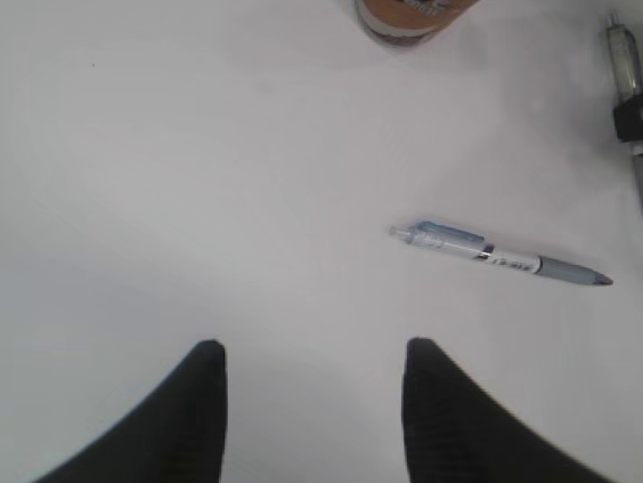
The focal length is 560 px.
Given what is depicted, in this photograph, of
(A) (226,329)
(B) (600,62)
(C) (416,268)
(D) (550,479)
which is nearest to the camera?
(D) (550,479)

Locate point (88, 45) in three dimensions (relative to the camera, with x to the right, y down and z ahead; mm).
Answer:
(-115, -97, 274)

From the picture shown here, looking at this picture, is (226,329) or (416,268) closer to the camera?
(226,329)

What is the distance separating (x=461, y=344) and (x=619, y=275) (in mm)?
114

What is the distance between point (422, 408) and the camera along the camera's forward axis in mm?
103

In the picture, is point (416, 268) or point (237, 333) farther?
point (416, 268)

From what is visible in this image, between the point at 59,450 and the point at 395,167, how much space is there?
22.3 cm

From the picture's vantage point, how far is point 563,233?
34.5 centimetres

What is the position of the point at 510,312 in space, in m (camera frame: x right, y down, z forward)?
(0.110, 0.041, 0.334)

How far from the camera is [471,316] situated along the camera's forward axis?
32.7cm

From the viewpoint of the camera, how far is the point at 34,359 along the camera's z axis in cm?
26.5

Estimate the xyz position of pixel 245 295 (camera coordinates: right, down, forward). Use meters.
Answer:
(-0.040, 0.028, 0.292)

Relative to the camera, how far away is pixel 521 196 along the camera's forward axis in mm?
337

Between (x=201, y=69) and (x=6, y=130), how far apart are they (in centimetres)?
9.8

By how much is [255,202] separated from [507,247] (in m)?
0.15

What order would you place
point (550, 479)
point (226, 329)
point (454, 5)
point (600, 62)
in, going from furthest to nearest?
point (600, 62) → point (226, 329) → point (454, 5) → point (550, 479)

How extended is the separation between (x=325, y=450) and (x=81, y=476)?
9.74 inches

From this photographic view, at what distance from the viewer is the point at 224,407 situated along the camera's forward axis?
11.5 cm

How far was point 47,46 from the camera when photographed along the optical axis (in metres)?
0.27

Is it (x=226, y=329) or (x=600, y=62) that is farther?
(x=600, y=62)

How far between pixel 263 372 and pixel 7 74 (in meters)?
0.19

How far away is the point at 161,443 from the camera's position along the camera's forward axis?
0.259 feet

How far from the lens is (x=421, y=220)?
320mm
